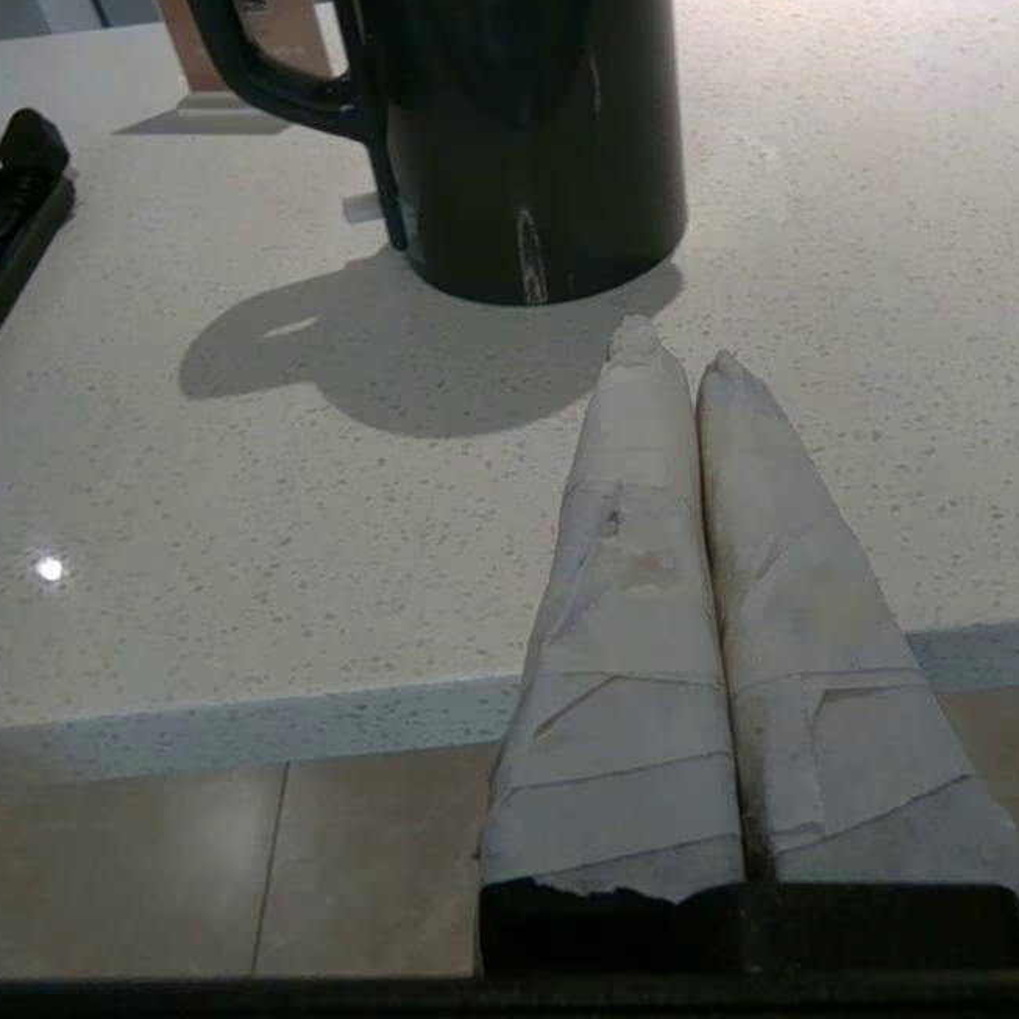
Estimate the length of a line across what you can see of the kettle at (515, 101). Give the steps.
Actual span ~ 18.0 cm
Edges: (245, 101), (679, 101)
Span in the image = 679 - 245 = 434 px
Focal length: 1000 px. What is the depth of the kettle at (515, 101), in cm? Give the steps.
Depth = focal length * actual span / span in the image = 1000 * 18.0 / 434 = 41.5 cm
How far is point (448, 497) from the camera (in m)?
0.37
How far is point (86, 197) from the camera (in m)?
0.55
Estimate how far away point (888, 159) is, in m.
0.51
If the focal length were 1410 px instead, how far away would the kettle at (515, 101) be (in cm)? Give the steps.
Depth = focal length * actual span / span in the image = 1410 * 18.0 / 434 = 58.5 cm
